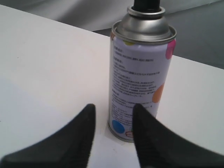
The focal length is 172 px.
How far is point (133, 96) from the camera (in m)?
0.165
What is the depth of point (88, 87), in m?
0.289
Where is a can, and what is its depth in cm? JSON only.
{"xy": [140, 77], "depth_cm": 15.3}
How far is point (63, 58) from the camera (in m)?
0.363
